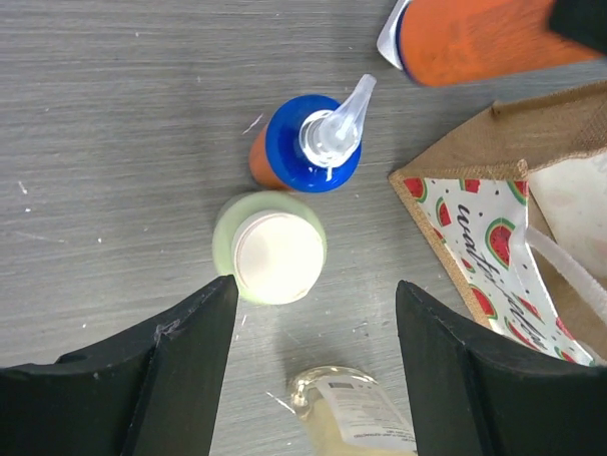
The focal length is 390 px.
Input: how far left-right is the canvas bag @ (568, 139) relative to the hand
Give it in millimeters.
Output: right: 180 mm
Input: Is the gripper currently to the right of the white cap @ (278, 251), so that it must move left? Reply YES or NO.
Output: YES
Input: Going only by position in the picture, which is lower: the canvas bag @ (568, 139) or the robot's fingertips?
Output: the robot's fingertips
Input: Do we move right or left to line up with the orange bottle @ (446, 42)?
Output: right
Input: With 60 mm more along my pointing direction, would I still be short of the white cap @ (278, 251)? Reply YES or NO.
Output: NO
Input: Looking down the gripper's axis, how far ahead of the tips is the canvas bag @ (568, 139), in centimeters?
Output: roughly 15.4 cm
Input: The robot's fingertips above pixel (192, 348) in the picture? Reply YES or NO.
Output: YES
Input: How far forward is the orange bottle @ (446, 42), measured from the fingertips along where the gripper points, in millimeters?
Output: roughly 139 mm
